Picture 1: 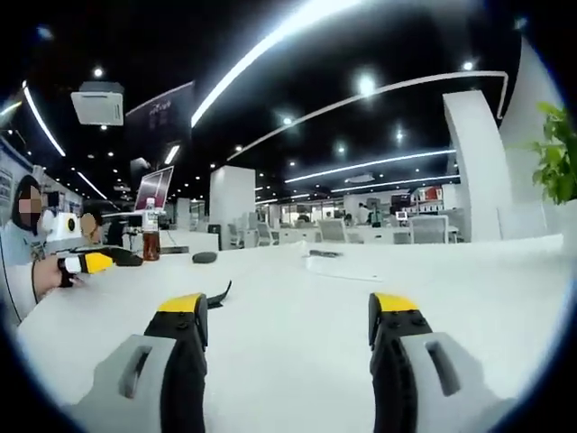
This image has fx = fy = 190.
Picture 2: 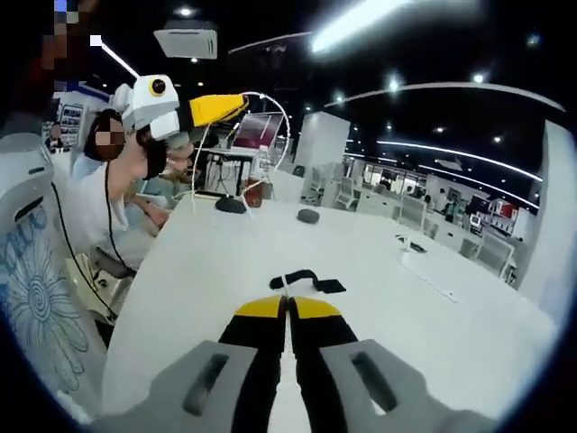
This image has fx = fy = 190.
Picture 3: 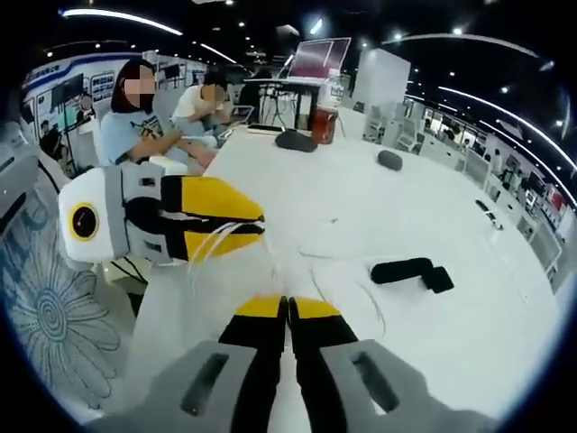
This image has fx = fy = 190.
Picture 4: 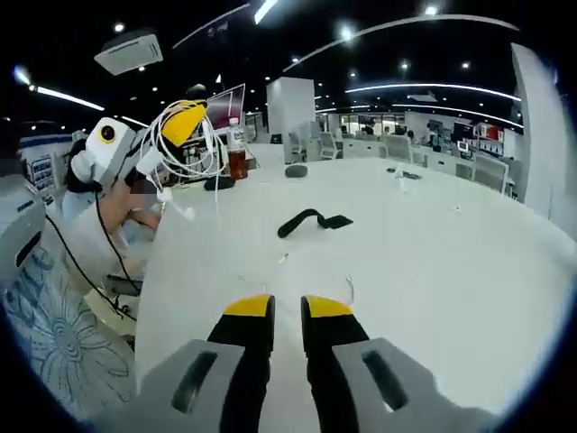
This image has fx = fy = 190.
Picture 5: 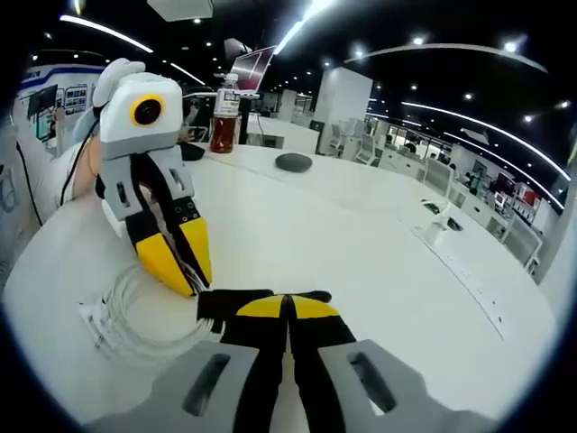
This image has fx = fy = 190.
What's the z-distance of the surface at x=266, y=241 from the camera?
About 0.6 ft

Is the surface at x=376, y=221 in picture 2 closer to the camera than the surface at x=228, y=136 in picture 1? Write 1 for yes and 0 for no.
1

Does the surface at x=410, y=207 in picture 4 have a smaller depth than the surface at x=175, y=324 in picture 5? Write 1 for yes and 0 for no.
0

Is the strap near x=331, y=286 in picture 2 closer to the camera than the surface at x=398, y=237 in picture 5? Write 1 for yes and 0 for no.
0

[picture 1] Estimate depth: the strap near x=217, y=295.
About 0.9 ft

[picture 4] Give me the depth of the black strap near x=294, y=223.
About 0.9 ft

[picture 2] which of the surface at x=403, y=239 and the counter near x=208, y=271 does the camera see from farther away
The surface at x=403, y=239

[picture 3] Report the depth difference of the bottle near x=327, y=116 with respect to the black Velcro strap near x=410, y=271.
About 1.0 ft

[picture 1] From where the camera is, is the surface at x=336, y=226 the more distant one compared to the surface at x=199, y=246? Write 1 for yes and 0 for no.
1

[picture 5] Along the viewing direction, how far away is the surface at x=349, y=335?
About 0.2 ft

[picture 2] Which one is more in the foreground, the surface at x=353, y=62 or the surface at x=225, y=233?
The surface at x=225, y=233

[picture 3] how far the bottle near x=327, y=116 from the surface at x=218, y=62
About 19.4 ft

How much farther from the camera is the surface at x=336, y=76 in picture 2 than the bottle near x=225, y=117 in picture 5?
8.0 ft

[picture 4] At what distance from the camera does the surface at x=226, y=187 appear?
About 1.8 ft

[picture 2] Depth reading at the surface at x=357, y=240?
About 1.8 ft

